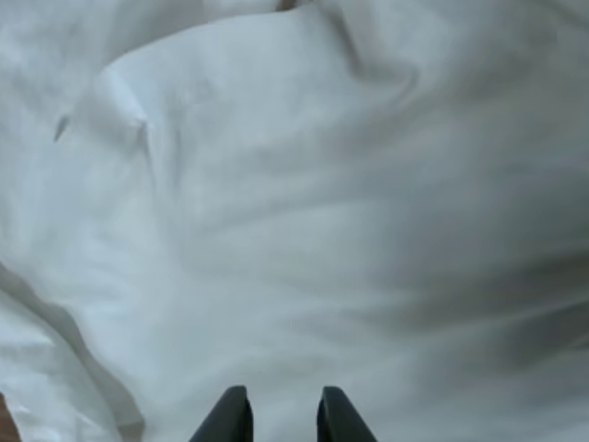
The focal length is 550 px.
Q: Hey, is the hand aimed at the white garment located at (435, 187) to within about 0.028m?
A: No.
